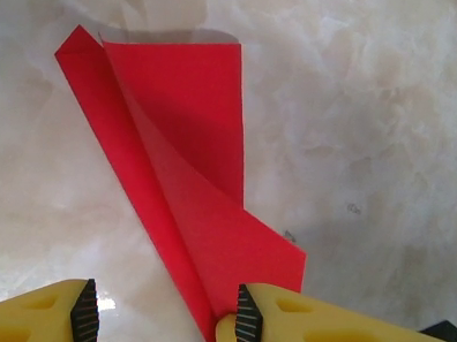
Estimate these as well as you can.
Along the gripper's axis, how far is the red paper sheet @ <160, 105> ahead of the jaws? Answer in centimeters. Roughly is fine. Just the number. 10
